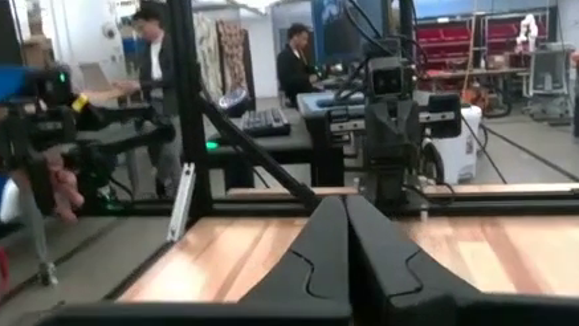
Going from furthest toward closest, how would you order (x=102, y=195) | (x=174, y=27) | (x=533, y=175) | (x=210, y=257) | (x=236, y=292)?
1. (x=533, y=175)
2. (x=102, y=195)
3. (x=174, y=27)
4. (x=210, y=257)
5. (x=236, y=292)

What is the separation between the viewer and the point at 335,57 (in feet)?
4.78

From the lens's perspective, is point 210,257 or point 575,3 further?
point 575,3

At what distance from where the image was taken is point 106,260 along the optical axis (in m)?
2.75

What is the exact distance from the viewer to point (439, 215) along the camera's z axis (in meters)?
0.76

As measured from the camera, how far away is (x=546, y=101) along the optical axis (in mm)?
4907

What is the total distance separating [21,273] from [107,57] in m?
2.51

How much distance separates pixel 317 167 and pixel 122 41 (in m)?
3.98

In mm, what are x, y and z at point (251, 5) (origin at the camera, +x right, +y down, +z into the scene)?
(-451, -1850, 4986)

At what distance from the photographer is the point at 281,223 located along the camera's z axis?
2.599 feet

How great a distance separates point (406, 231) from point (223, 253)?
0.978ft

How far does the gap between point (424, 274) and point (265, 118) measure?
1.37 m

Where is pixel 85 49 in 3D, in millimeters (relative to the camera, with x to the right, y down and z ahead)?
(-2005, -1115, 4191)

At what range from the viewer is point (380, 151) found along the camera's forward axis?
750mm

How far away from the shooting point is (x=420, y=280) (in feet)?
0.21

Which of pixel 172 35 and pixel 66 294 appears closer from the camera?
pixel 172 35

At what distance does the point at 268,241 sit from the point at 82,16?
4.32m

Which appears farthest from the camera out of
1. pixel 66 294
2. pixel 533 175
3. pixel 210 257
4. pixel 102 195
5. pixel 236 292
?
pixel 533 175

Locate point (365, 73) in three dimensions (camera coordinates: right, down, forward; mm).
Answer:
(111, -132, 625)

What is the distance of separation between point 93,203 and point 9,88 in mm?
2353

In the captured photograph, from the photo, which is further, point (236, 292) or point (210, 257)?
point (210, 257)

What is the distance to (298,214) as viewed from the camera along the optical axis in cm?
81.0

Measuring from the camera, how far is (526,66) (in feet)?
16.13
